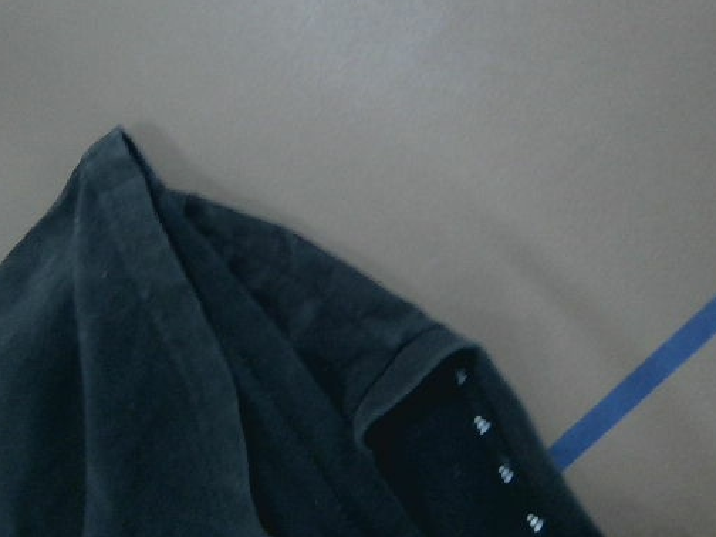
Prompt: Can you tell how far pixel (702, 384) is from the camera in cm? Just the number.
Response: 24.9

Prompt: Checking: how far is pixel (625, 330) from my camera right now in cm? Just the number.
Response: 25.7

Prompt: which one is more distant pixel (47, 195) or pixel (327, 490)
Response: pixel (47, 195)

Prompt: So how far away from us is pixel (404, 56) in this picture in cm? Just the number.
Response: 28.4

